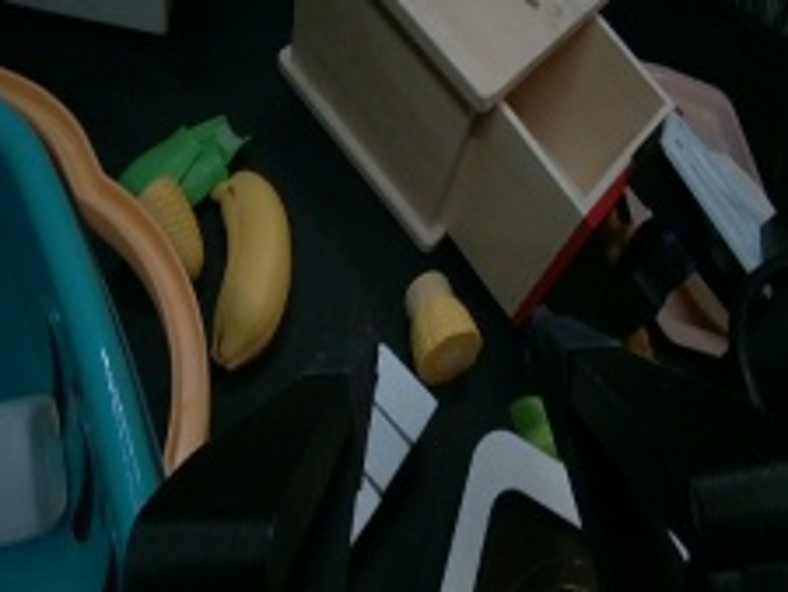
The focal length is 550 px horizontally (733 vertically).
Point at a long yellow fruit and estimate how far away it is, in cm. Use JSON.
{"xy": [257, 285], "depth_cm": 27.3}
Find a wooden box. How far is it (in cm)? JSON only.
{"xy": [450, 33], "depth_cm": 27.0}
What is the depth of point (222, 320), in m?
0.269
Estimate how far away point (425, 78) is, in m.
0.285
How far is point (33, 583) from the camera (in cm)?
22.3
